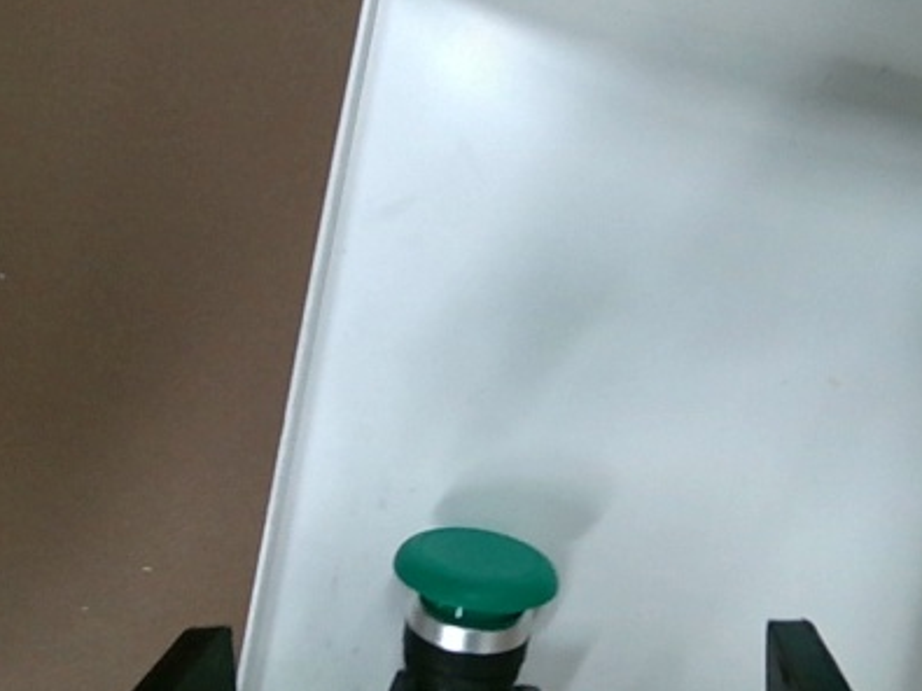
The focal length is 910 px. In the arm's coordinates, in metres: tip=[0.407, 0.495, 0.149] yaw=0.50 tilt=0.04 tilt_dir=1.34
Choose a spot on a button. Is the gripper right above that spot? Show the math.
Button: pixel (465, 685)
Where the gripper would land: (506, 562)
Error right in the picture ~ -0.010 m
Error up in the picture ~ -0.026 m
Picture right, in the arm's axes = (cos(yaw), sin(yaw)) = (cos(0.50), sin(0.50)) = (0.878, 0.479)
Picture up, in the arm's axes = (-sin(yaw), cos(yaw)) = (-0.479, 0.878)
Move = error right * picture right + error up * picture up = -0.010 * (0.878, 0.479) + (-0.026) * (-0.479, 0.878) = (0.004, -0.028) m
Goal = tip + move = (0.407, 0.495) + (0.004, -0.028) = (0.411, 0.467) m
Distance to move = sqrt(0.004**2 + (-0.028)**2) = 0.028 m
Lined up (within 0.02 m)? 0.028 >= 0.02, so no
